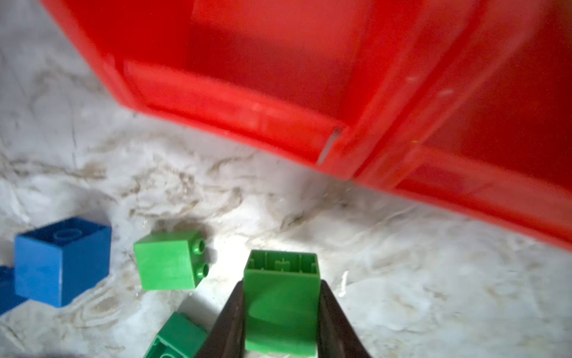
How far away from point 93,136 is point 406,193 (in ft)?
0.642

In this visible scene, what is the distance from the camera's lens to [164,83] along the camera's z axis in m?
0.084

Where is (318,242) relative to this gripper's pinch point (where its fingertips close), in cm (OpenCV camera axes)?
(2.5, -1.0, 3.8)

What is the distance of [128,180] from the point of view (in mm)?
141

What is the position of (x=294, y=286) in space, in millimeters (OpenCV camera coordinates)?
(5, 42, 82)

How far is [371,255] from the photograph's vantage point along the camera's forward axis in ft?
0.426

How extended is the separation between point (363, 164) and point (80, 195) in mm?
193

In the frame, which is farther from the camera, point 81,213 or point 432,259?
point 81,213

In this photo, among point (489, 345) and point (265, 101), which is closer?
point (265, 101)

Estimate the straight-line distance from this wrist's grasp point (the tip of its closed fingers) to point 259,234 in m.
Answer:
0.046

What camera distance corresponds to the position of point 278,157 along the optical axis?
0.417ft

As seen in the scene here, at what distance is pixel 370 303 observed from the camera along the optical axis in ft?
0.442

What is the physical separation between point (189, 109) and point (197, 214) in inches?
2.84

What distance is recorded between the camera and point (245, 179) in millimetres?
131

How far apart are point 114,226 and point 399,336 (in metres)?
0.214

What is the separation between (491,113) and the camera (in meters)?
0.109

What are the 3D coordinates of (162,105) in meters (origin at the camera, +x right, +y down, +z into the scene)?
(-0.057, -0.032, 0.095)

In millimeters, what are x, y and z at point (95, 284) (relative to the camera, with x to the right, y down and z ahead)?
(-136, 73, 146)

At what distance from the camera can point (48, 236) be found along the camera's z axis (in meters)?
0.128

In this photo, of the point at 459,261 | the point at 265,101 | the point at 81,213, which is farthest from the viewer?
the point at 81,213

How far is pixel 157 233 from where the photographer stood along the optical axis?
143 millimetres

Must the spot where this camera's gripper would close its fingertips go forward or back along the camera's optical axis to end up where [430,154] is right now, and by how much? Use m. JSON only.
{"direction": "back", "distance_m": 0.020}

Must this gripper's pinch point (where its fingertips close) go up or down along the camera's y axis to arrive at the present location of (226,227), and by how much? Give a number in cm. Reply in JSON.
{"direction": "up", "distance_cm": 1.8}

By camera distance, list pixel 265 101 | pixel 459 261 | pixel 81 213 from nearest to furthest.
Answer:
pixel 265 101 → pixel 459 261 → pixel 81 213

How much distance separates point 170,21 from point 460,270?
21.5cm

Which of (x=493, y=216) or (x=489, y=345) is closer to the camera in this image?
(x=493, y=216)

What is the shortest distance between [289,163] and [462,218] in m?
0.109
